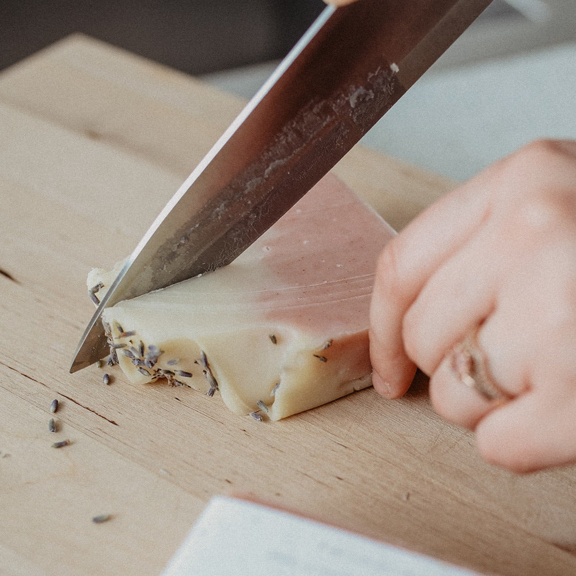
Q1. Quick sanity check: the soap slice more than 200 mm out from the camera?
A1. Yes.

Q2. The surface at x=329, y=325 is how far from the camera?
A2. About 308 mm.

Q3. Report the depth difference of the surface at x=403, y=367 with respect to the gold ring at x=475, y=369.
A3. About 42 mm.

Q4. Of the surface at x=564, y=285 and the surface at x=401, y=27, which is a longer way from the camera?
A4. The surface at x=401, y=27.

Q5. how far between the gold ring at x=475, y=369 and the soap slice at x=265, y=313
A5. About 77 mm.

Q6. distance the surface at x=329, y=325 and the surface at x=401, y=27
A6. About 88 mm.

